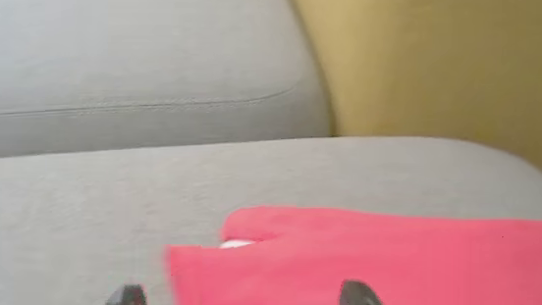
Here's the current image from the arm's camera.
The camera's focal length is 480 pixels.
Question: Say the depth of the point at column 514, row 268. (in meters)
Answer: 0.222 meters or so.

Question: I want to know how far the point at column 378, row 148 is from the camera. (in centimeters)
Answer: The point at column 378, row 148 sits about 39.8 centimeters away.

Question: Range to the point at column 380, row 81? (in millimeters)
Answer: About 487 millimeters.

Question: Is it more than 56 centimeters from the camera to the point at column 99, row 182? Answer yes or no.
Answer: no

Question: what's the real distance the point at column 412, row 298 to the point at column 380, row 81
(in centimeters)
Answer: It's about 31.1 centimeters.

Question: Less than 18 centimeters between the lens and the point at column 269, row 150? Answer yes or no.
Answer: no

